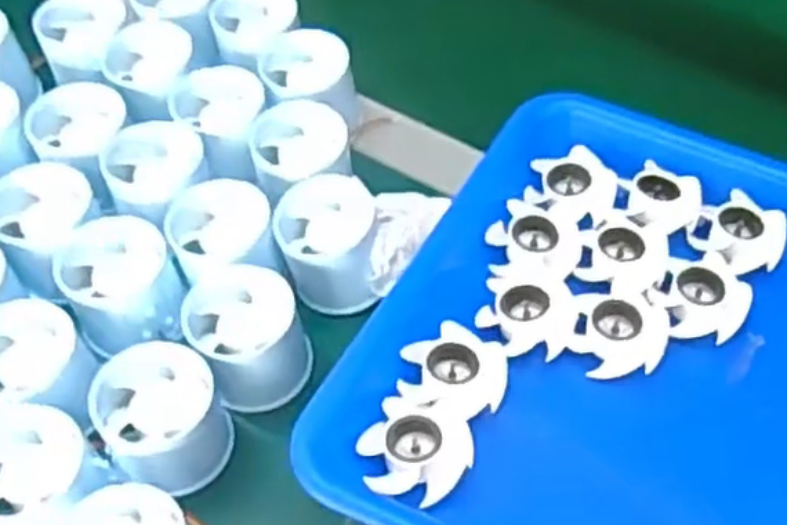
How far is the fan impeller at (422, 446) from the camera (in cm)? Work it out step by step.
Edge pixels: (356, 453), (474, 453)
Physical size ≈ 4.8 cm
Size in pixels = 474 - 356 = 118 px
Focal length ≈ 920 px
Distance from the camera = focal length * physical size / size in pixels = 920 * 4.8 / 118 = 37.4 cm
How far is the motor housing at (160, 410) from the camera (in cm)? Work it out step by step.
Edge pixels: (172, 342), (172, 495)
Physical size ≈ 7.0 cm
Size in pixels = 495 - 342 = 153 px
Distance from the camera = focal length * physical size / size in pixels = 920 * 7.0 / 153 = 42.1 cm
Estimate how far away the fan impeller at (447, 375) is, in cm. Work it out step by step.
Edge pixels: (399, 382), (508, 382)
Physical size ≈ 4.6 cm
Size in pixels = 508 - 399 = 109 px
Distance from the camera = focal length * physical size / size in pixels = 920 * 4.6 / 109 = 38.8 cm
